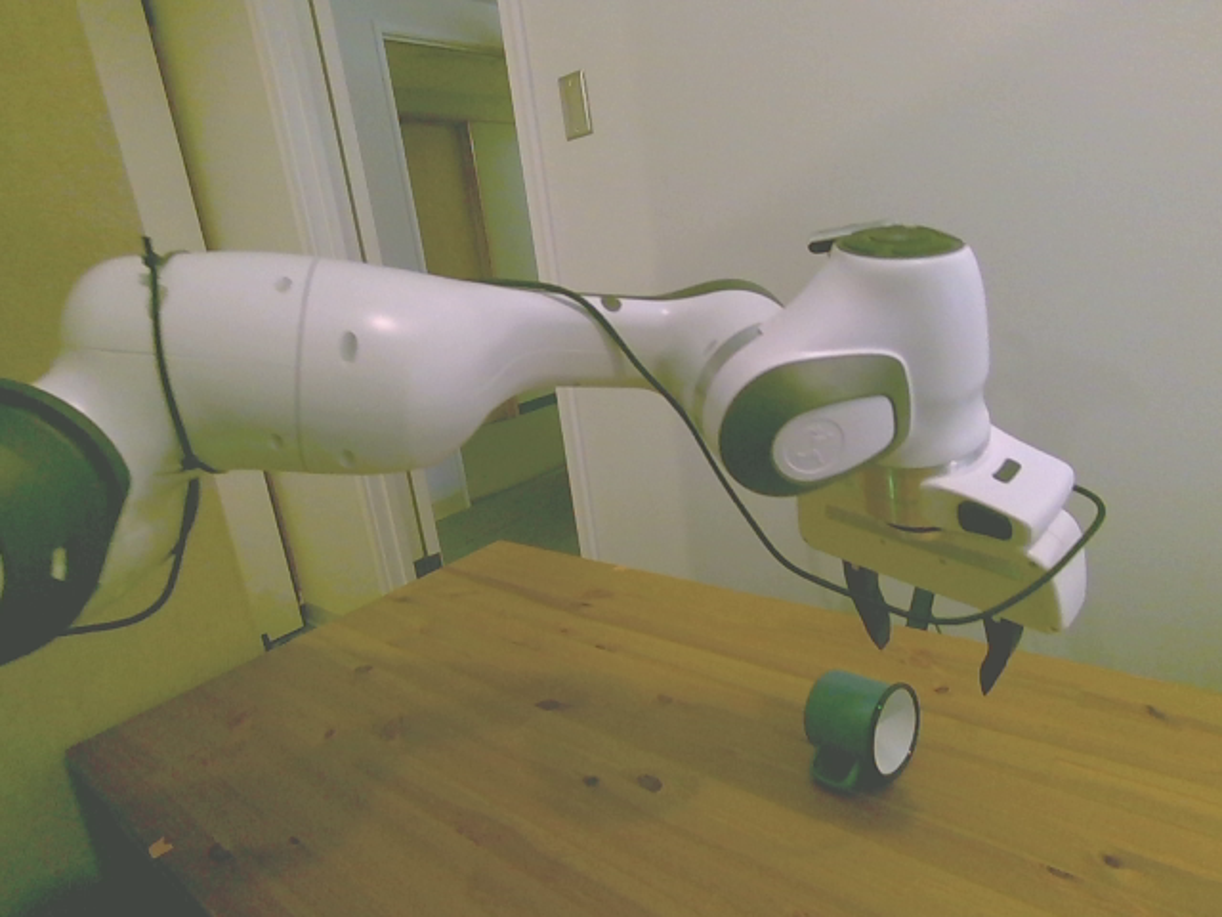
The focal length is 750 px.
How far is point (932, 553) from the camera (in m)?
0.496
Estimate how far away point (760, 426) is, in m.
0.391
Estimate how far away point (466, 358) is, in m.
0.376
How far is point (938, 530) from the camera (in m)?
0.481
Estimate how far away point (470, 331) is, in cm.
38.0
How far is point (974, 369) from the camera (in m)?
0.417
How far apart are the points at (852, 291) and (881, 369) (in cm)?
4.3
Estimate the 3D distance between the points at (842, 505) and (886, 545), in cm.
4.0
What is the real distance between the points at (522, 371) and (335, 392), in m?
0.151
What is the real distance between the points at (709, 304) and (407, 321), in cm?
20.2
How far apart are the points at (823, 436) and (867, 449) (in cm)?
2.8
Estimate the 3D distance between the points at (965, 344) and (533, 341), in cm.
24.4
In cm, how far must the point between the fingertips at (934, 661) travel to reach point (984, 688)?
4.5
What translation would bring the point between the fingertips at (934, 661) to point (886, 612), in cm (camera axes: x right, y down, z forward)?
-3.1, -3.5, 1.7
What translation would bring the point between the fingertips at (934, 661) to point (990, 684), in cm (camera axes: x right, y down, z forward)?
1.9, 0.4, -4.7
